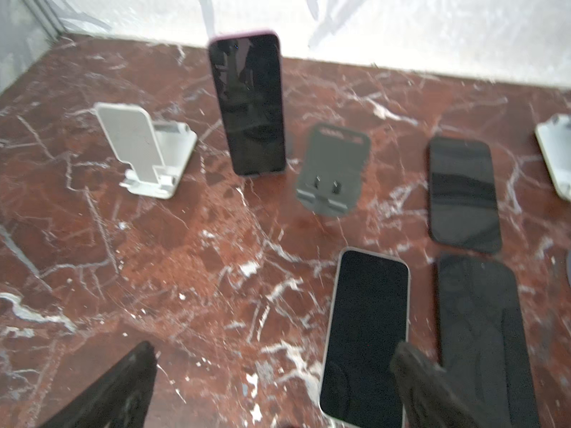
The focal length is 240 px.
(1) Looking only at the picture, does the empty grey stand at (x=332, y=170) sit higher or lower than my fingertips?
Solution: The empty grey stand at (x=332, y=170) is higher in the picture.
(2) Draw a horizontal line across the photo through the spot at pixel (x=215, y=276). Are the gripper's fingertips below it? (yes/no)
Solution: Yes.
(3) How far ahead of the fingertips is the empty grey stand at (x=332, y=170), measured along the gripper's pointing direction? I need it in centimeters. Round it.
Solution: Roughly 18 centimeters.
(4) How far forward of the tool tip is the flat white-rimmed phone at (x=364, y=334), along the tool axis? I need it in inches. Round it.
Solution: 4 inches forward.
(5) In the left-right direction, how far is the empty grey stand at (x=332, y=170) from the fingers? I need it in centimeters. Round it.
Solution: I'd say 7 centimeters to the right.
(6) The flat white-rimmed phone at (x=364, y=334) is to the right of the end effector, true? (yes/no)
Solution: yes
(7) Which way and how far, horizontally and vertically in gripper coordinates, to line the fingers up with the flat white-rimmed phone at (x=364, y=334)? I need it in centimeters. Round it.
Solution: The gripper should go 9 centimeters to the right and 11 centimeters down.
